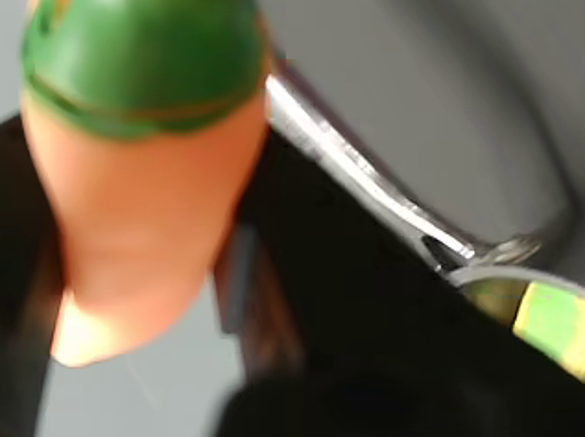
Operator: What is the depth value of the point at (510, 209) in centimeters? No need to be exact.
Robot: 41
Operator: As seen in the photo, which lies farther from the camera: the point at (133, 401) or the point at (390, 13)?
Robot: point at (133, 401)
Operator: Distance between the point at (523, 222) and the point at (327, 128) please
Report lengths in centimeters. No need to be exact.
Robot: 14
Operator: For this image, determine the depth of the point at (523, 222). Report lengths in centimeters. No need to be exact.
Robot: 41
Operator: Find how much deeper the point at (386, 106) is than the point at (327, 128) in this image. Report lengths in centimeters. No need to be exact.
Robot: 12
